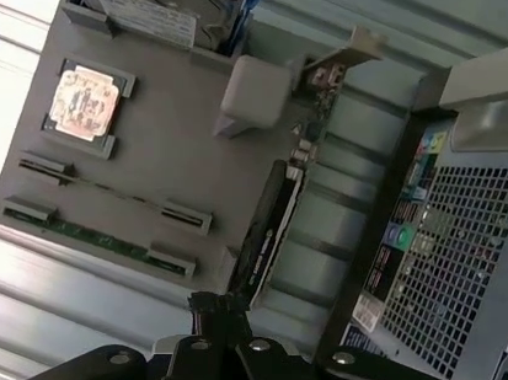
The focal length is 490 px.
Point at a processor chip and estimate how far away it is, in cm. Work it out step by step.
Location: (87, 92)
Edges: (73, 135), (95, 70)
Span in pixels = √((95 - 73)² + (135 - 70)²) = 69 px
Actual span ≈ 4.9 cm
Distance from the camera = focal length · actual span / span in pixels = 490 · 4.9 / 69 = 34.8 cm
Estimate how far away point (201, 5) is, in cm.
24.3
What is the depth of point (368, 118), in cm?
37.4
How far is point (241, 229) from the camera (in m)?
0.36
